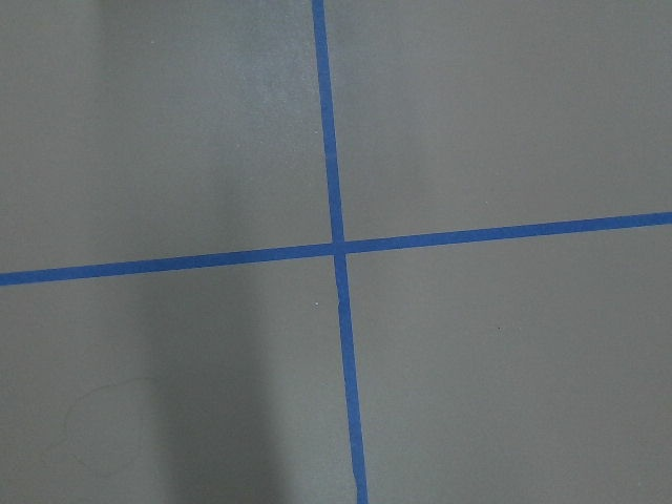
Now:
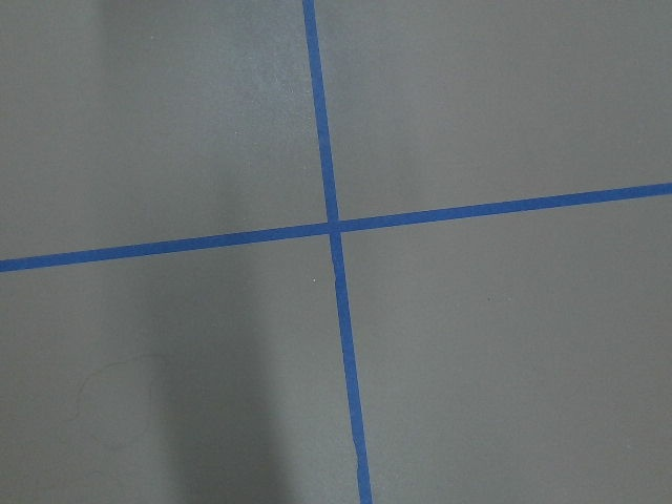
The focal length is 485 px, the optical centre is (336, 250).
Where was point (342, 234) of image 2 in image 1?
[347, 256]
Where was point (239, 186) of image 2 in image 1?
[241, 202]
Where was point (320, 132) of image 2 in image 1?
[327, 148]
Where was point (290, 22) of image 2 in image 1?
[298, 30]
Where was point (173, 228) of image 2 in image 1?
[170, 245]
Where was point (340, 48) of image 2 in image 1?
[350, 59]
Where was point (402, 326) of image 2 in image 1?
[408, 353]
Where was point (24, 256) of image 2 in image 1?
[13, 271]
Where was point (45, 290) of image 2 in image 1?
[35, 306]
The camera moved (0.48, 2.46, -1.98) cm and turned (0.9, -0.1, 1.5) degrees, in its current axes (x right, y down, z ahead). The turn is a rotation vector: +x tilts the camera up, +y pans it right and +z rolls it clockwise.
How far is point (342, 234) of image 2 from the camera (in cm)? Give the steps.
Match in image 1: (347, 256)
Lens distortion: small
Corrected for the turn = (347, 256) rotated by (-0.9, 0.1, -1.5) degrees = (348, 263)
Parallax in y = 263 - 234 = 29 px
Pixels from centre = 263 - 250 = 13 px
Depth = (focal length * move down - pixels from centre * move ahead) / parallax = (485 * 2.46 - 13 * (-1.98)) / 29 = (1193.1 - (-25.74)) / 29 = 1218.84 / 29 = 42.0 cm
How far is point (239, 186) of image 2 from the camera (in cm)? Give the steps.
Match in image 1: (241, 202)
Lens distortion: small
Corrected for the turn = (241, 202) rotated by (-0.9, 0.1, -1.5) degrees = (241, 212)
Parallax in y = 212 - 186 = 26 px
Pixels from centre = 212 - 250 = -38 px
Depth = (focal length * move down - pixels from centre * move ahead) / parallax = (485 * 2.46 - (-38) * (-1.98)) / 26 = (1193.1 - 75.24) / 26 = 1117.86 / 26 = 43.0 cm
